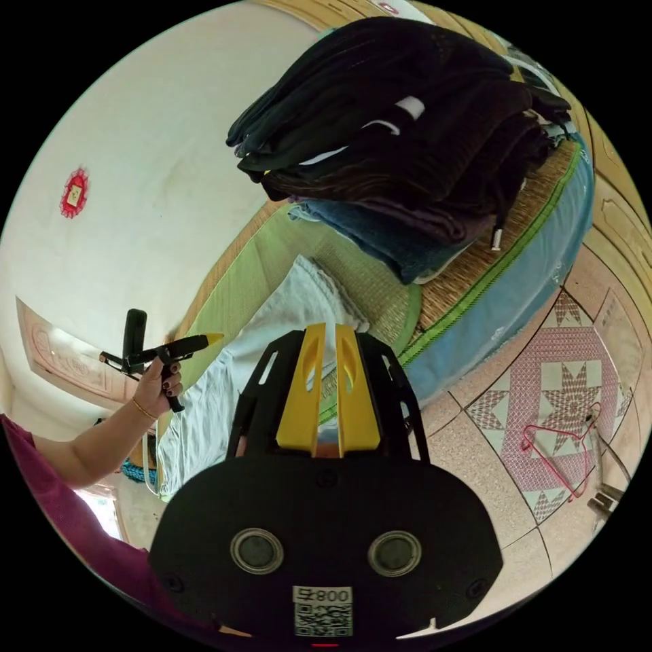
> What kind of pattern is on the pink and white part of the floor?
It has a patchwork-style design with star shapes.
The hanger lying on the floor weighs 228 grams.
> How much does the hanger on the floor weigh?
The hanger on the floor weighs 228 grams.
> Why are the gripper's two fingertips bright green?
They aren't green; the gripper's fingertips are yellow.
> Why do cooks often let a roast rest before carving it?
Resting helps the meat hold on to its juices when it is cut.
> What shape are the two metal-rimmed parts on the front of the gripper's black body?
They are round.
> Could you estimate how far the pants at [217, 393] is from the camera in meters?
Estimated at 0.49 m.
